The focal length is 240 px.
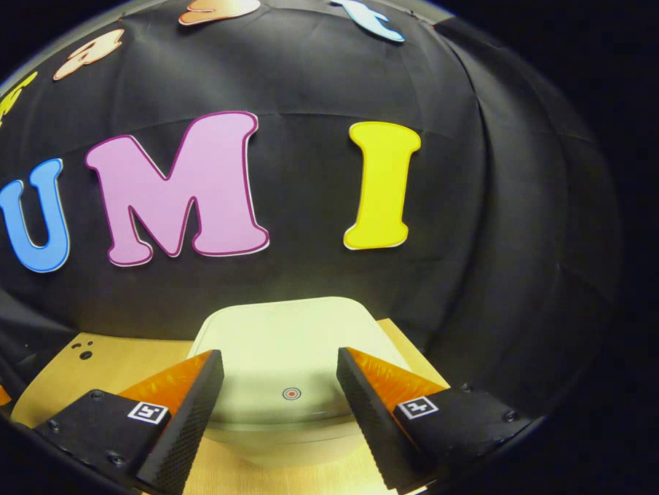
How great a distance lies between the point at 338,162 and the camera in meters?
0.404

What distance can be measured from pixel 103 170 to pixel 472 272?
963 millimetres

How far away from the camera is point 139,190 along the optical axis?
30.2 centimetres

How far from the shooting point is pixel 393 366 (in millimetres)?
114

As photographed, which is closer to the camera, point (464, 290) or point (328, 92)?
point (328, 92)

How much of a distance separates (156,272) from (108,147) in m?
0.318

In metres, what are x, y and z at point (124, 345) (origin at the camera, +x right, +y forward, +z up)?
(-0.591, 0.430, -0.339)

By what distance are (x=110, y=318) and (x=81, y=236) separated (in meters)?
0.297

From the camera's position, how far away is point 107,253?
319 mm

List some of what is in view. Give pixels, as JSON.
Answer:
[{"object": "bin", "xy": [282, 364]}]

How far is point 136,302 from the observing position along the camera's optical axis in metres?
0.401

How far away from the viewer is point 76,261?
28.9 centimetres

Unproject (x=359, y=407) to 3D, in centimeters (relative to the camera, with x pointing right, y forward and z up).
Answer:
(2.1, 8.9, -8.8)

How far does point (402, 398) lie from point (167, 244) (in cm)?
45.0

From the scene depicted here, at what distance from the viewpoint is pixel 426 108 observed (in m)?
0.410

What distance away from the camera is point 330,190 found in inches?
16.62

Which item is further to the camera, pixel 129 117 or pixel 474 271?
pixel 474 271

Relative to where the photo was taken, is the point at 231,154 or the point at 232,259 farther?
the point at 232,259
